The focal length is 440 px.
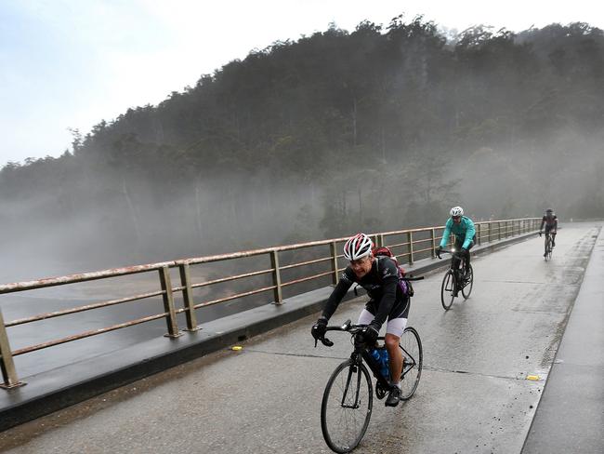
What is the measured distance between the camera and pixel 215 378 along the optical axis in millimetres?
5164

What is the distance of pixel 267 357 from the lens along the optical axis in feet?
19.1

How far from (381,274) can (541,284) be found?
810 cm

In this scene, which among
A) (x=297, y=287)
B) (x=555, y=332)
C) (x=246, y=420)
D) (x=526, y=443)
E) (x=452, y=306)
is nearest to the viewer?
(x=526, y=443)

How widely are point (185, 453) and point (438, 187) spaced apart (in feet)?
255

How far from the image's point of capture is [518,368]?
4.91 m

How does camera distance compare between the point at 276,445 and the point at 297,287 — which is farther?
the point at 297,287

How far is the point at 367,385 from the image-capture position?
11.8 feet

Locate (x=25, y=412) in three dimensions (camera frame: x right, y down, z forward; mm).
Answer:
(-2620, 1757, 4164)

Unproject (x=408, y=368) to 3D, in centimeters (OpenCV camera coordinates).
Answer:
(105, 140, 435)

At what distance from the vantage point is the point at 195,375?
5.28 meters

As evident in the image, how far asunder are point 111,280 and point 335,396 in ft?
277

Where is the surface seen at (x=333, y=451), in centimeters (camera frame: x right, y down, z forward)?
(24, 175, 342)

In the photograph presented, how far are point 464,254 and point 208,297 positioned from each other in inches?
2254

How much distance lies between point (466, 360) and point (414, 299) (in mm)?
4148

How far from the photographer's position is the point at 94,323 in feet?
189

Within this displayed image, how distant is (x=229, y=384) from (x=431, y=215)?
7201 centimetres

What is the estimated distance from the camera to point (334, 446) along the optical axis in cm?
327

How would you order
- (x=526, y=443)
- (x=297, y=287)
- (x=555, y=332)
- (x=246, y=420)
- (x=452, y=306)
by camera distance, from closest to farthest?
1. (x=526, y=443)
2. (x=246, y=420)
3. (x=555, y=332)
4. (x=452, y=306)
5. (x=297, y=287)

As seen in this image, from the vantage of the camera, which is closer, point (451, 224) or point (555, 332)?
point (555, 332)

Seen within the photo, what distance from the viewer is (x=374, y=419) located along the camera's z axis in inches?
155

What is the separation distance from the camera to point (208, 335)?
6.32m

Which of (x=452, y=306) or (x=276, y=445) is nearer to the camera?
(x=276, y=445)
